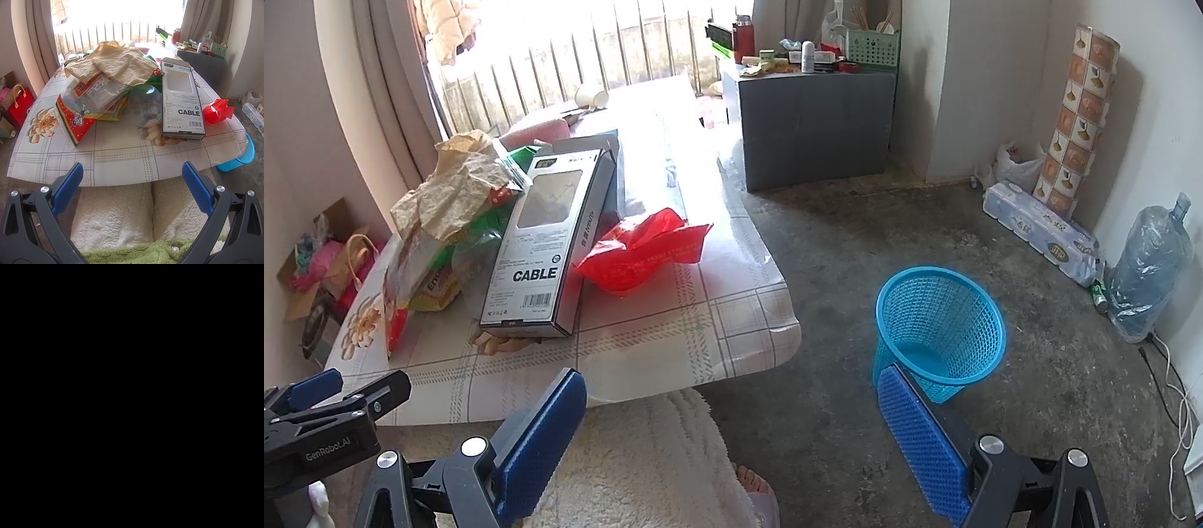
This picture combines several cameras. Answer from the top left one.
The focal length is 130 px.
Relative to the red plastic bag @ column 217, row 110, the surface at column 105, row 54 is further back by 4 centimetres.
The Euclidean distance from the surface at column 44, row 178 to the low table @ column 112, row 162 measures 13 centimetres.
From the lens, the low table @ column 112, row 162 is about 19 centimetres away.
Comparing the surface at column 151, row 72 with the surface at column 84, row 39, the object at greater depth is the surface at column 84, row 39.
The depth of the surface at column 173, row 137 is 21 centimetres.
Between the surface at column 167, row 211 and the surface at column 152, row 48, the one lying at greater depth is the surface at column 152, row 48.
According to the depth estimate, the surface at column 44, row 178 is 16 centimetres from the camera.
